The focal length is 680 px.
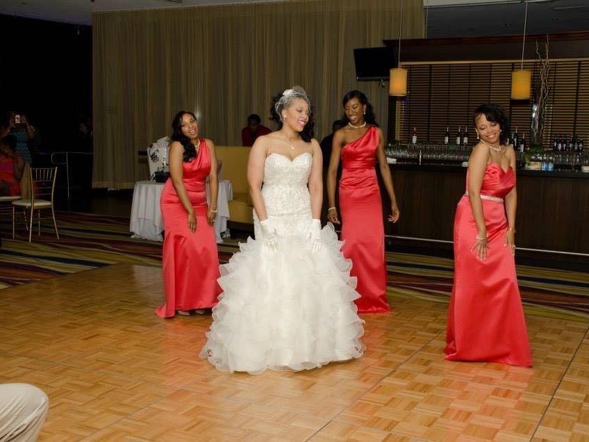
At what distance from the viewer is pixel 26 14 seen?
565 inches

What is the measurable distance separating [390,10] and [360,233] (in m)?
7.08

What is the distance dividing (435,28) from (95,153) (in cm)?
795

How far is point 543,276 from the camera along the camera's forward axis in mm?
6894

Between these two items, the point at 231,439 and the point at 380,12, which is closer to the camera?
the point at 231,439

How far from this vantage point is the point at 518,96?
321 inches

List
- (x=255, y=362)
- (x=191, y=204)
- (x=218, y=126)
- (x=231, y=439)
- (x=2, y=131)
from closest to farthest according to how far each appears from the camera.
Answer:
(x=231, y=439) → (x=255, y=362) → (x=191, y=204) → (x=2, y=131) → (x=218, y=126)

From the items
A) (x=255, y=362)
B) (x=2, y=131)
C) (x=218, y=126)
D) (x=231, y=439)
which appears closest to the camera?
(x=231, y=439)

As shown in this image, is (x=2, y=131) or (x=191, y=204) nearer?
(x=191, y=204)

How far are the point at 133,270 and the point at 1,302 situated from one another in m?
1.53

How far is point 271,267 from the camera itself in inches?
161

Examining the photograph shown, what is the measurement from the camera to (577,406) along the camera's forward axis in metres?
3.54

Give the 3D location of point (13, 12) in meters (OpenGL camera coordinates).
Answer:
(-5.84, 4.32, -14.19)

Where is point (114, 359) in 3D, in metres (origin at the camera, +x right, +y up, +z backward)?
(-1.11, -0.85, -4.20)

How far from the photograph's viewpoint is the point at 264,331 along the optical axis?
157 inches

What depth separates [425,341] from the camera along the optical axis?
4.66 m

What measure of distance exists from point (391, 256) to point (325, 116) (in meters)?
4.90

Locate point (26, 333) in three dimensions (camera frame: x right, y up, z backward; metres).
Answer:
(-1.85, -0.78, -4.71)

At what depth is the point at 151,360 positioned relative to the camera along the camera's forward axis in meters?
4.19

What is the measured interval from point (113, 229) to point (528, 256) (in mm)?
5575

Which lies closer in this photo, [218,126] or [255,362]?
[255,362]

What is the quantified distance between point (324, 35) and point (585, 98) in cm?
457

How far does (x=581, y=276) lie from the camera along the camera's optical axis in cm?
696
